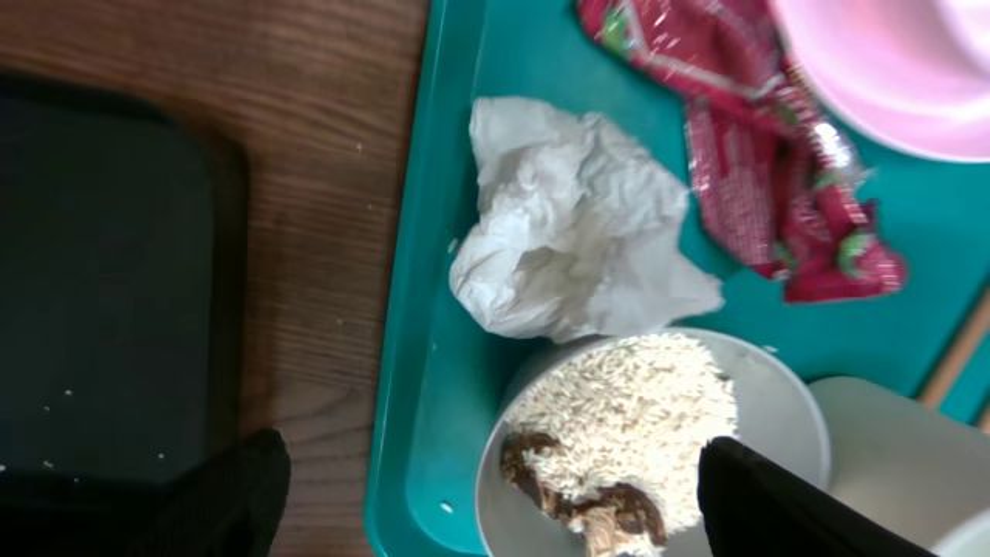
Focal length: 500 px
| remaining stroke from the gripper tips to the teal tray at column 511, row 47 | 11.7 centimeters |
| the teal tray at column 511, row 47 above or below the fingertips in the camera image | above |
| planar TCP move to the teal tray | 0.6 centimeters to the right, then 6.8 centimeters up |
